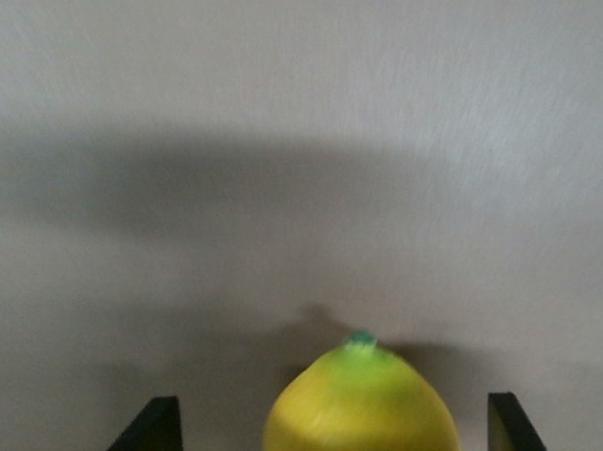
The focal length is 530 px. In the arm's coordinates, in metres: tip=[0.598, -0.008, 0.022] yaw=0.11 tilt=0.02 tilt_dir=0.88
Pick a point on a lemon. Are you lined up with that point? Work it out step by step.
Lemon: pixel (362, 447)
Where the gripper would land: (335, 402)
Offset right in the image ≈ 0.008 m
Offset up in the image ≈ 0.003 m
Image right, in the arm's axes = (cos(yaw), sin(yaw)) = (cos(0.11), sin(0.11)) = (0.994, 0.110)
Image up, in the arm's axes = (-sin(yaw), cos(yaw)) = (-0.110, 0.994)
Move = offset right × image right + offset up × image up = 0.008 × (0.994, 0.110) + 0.003 × (-0.110, 0.994) = (0.008, 0.004) m
Target = tip + move = (0.598, -0.008) + (0.008, 0.004) = (0.606, -0.004) m
Distance to move = √(0.008² + 0.004²) = 0.009 m
Lined up (within 0.02 m)? 0.009 < 0.02, so yes
